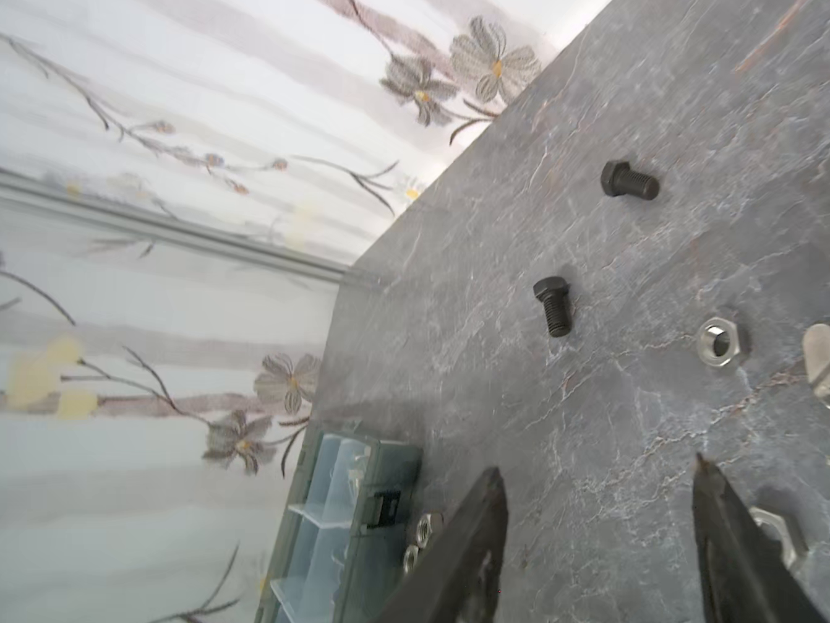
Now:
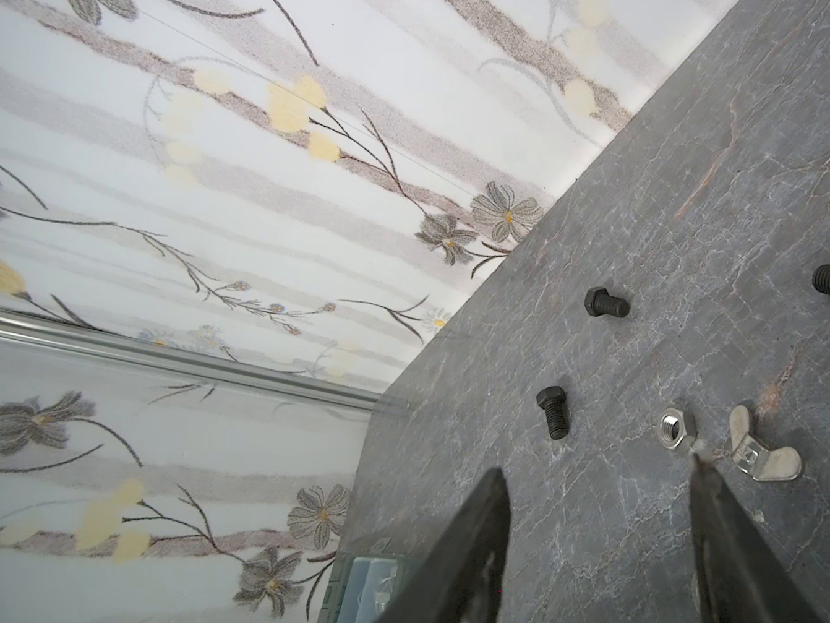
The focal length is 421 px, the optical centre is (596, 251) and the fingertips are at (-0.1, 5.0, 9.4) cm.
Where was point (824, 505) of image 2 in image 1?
out of view
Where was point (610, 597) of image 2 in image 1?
[620, 517]
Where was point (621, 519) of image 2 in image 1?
[637, 435]
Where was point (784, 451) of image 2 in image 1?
out of view
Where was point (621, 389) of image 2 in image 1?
[644, 287]
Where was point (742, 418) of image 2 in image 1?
[825, 340]
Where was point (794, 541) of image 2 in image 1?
out of view
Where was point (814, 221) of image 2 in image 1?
out of view
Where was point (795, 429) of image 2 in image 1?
out of view
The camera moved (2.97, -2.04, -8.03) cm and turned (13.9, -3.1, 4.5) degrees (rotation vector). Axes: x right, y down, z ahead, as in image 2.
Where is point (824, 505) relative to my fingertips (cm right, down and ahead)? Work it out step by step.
Match in image 1: out of view, so can't triangulate
Depth by eye ≈ 20.6 cm
Right of the camera ≈ 11.1 cm
Down from the camera ≈ 11.7 cm
From the fingertips = (right, down, depth) - fingertips = (11.1, 11.7, 20.6) - (-0.1, 5.0, 9.4) = (11.2, 6.7, 11.2) cm
Between the fingers? no
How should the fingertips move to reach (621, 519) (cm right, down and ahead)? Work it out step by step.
Match in image 1: (637, 435)
Lens distortion: small
Corrected for the turn = (637, 435) rotated by (-13.9, 3.1, -4.5) degrees = (690, 571)
Disparity in x = 690 - 621 = 69 px
Pixels from centre = 690 - 596 = 94 px
Depth = (focal length × move right - pixels from centre × move ahead) / disparity = (421 × 2.97 - 94 × (-8.03)) / 69 = (1250.37 - (-754.82)) / 69 = 2005.19 / 69 = 29.1 cm
Right of the camera ≈ 1.7 cm
Down from the camera ≈ 17.4 cm
From the fingertips = (right, down, depth) - fingertips = (1.7, 17.4, 29.1) - (-0.1, 5.0, 9.4) = (1.8, 12.4, 19.7) cm
Between the fingers? no
